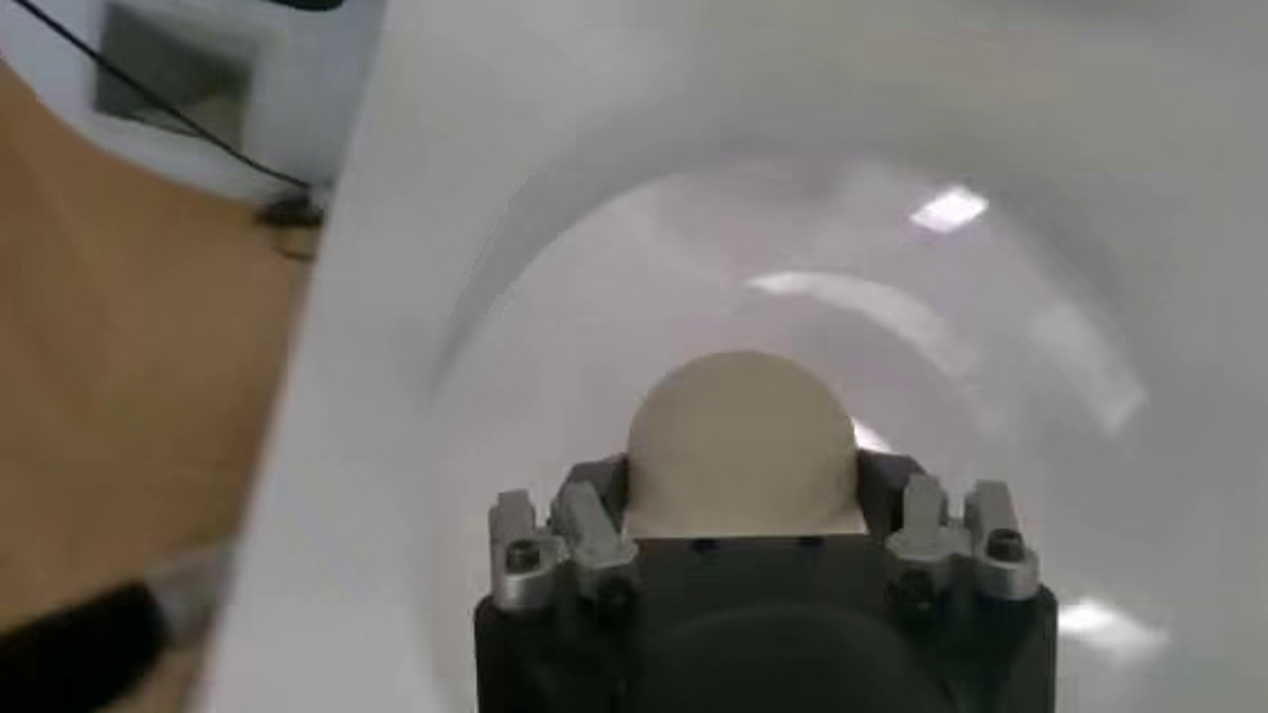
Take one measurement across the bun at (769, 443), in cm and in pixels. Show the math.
True size ≈ 7.1 cm
Endpoints: (628, 446), (856, 442)
Apparent size = √((856 − 628)² + (446 − 442)²) = 228 px
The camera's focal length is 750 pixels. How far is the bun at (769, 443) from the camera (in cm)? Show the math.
Distance from the camera = focal length × true size ÷ apparent size = 750 × 7.1 ÷ 228 = 23.4 cm
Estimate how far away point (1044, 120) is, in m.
0.35
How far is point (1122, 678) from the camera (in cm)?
33.7
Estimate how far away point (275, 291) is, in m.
1.05
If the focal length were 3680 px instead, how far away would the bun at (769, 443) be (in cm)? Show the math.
Distance from the camera = focal length × true size ÷ apparent size = 3680 × 7.1 ÷ 228 = 114.6 cm
